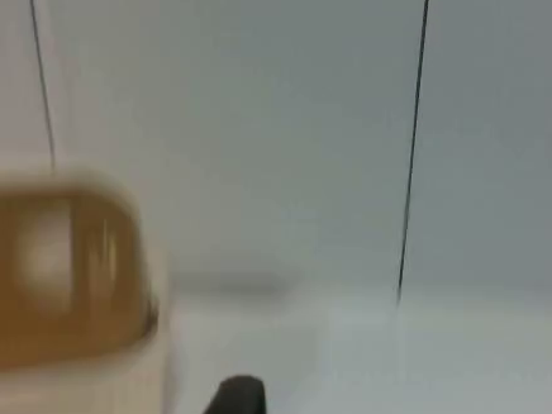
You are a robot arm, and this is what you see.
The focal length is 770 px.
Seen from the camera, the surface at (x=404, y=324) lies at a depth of eighty-seven centimetres.
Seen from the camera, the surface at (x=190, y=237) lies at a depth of ninety-two centimetres.
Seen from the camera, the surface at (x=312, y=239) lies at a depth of ninety-one centimetres.
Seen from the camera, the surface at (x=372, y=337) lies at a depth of eighty-five centimetres.
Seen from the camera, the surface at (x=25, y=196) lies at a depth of sixty-nine centimetres.
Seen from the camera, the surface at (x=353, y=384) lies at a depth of seventy-seven centimetres.
